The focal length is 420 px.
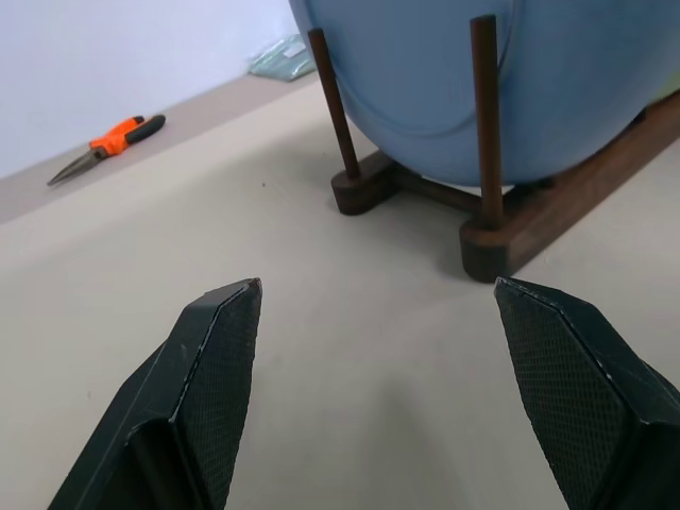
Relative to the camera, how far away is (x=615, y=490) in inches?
2.46

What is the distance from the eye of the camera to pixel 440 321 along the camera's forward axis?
15.9cm

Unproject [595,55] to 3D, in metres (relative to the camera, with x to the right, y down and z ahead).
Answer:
(0.074, -0.059, 0.119)

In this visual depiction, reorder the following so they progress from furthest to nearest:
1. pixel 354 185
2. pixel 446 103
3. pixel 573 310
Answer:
pixel 354 185 → pixel 446 103 → pixel 573 310

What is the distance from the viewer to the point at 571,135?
5.66 inches

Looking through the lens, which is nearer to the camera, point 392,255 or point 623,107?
point 623,107

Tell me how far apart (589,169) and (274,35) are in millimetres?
570

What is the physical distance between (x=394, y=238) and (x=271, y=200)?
10.1cm

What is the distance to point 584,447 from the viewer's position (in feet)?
0.220

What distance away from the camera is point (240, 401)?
0.084m

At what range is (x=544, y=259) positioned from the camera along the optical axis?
173 millimetres

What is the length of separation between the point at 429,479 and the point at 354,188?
6.15 inches

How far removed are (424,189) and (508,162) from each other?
0.067 m

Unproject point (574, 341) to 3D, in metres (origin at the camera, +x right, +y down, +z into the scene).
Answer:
(0.039, 0.014, 0.069)

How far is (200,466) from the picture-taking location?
2.48 inches

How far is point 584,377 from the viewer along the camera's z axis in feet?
0.217

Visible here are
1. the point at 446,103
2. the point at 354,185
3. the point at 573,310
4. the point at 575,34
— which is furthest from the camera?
the point at 354,185

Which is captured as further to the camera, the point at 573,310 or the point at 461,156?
the point at 461,156

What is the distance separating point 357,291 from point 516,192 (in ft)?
0.266

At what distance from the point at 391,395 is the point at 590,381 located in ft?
0.256

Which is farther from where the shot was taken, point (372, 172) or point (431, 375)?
point (372, 172)

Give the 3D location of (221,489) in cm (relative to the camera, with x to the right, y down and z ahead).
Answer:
(-2.0, 3.9, 7.0)

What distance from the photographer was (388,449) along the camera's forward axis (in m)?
0.119
